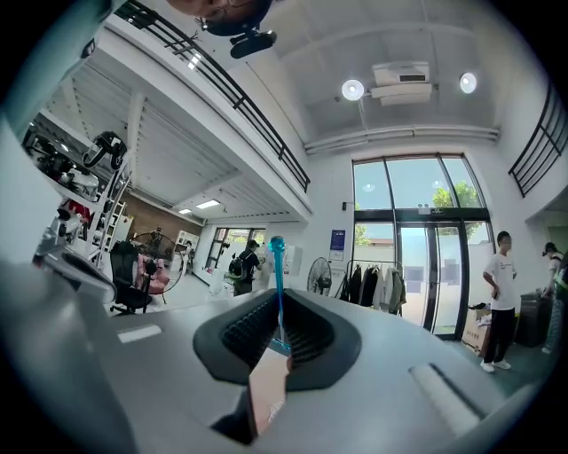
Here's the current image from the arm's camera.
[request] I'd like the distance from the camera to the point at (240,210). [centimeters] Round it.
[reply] Roughly 417 centimeters
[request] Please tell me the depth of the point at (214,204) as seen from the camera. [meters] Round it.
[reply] Roughly 3.04 meters
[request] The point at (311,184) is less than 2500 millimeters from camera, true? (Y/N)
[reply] N
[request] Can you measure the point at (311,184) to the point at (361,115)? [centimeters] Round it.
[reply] Roughly 241 centimeters
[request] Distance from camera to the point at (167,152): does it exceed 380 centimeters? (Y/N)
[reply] N
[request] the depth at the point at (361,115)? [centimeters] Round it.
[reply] Roughly 265 centimeters
